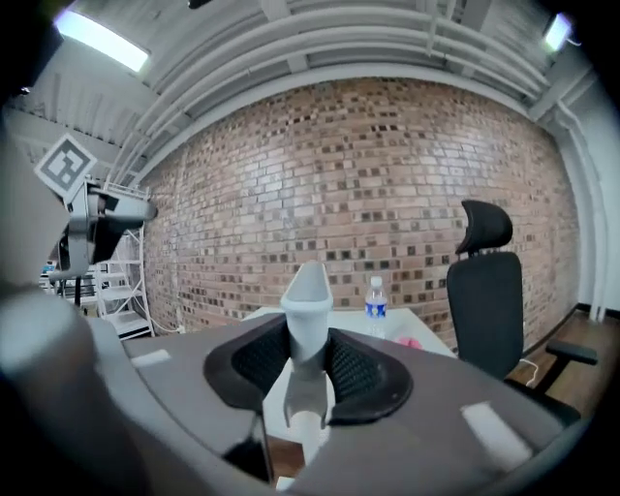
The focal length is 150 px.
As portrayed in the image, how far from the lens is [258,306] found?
2.595 feet

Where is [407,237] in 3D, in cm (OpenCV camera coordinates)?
(46.2, -2.7, 63.8)

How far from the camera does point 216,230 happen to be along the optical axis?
0.89 m

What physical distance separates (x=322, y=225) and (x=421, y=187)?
565mm

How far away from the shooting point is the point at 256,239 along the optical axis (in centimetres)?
81.6

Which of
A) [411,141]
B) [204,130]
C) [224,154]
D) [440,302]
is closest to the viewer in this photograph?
[440,302]

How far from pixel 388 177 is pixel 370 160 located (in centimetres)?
13.7

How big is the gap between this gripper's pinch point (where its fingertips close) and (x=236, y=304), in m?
0.92

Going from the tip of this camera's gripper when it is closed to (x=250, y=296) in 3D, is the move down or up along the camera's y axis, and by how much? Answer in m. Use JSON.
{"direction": "down", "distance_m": 0.268}

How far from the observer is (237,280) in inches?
32.69

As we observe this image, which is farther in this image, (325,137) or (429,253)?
(325,137)

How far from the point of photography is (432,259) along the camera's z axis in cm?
60.2

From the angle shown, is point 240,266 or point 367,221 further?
point 240,266

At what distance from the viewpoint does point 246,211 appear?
33.14 inches

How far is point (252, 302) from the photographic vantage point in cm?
80.1

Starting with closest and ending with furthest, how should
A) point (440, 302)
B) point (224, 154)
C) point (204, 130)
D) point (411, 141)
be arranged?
1. point (440, 302)
2. point (411, 141)
3. point (224, 154)
4. point (204, 130)

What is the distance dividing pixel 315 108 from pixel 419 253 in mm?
1098

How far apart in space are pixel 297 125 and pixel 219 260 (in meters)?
1.02

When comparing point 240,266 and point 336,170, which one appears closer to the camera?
point 336,170

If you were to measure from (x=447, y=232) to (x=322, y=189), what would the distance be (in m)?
0.69

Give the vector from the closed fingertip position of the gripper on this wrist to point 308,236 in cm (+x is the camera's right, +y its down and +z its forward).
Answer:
(-1.3, -8.6, 64.2)

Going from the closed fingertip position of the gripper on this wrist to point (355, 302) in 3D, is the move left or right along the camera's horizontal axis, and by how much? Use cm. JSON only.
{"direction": "right", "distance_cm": 21.8}

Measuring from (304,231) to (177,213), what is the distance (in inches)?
47.68

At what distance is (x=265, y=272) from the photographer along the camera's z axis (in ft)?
2.60

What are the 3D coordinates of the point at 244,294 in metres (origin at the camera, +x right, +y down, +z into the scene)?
(-0.413, 0.309, 0.816)

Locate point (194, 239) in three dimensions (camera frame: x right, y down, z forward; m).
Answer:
(-0.907, -0.027, 0.941)

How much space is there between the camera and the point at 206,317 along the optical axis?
2.886 ft
